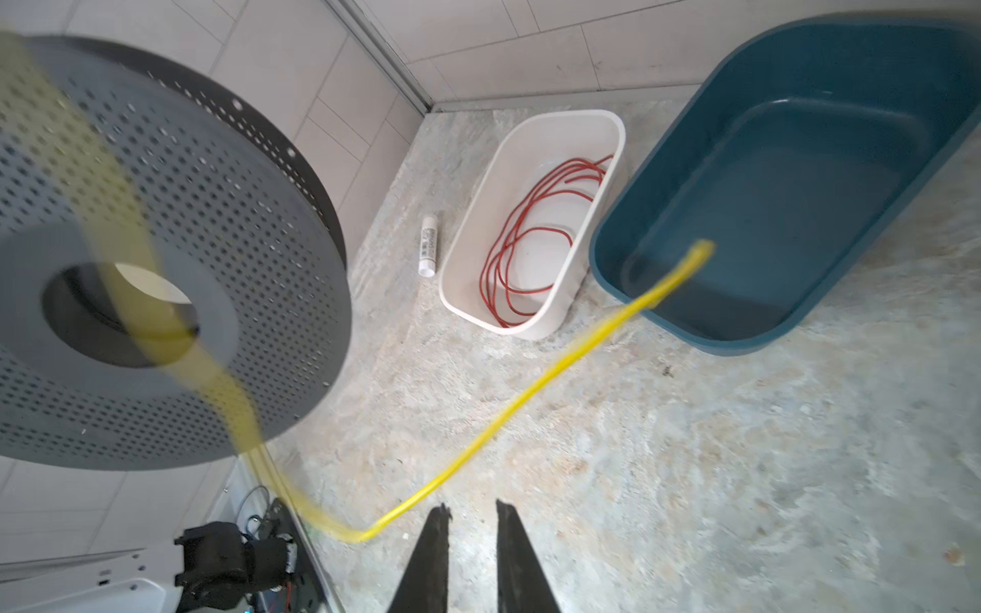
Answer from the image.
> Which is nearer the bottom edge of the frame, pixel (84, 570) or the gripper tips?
Pixel (84, 570).
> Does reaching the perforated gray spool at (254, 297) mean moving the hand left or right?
Left.
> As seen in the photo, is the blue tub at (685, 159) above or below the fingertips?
Above.
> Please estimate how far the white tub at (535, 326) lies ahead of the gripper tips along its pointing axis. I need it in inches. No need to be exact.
10 in.
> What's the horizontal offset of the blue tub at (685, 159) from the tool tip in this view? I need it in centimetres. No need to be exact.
Right by 21 cm.
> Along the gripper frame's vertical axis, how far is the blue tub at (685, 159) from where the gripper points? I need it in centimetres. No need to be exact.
Up by 8 cm.
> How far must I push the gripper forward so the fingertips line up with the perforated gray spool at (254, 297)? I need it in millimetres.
99 mm.
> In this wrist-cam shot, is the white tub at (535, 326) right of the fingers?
Yes.
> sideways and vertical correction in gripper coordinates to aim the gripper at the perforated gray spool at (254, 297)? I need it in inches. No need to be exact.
Left by 4 in / up by 1 in.
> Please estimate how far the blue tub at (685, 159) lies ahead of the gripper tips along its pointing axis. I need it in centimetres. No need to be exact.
30 cm.
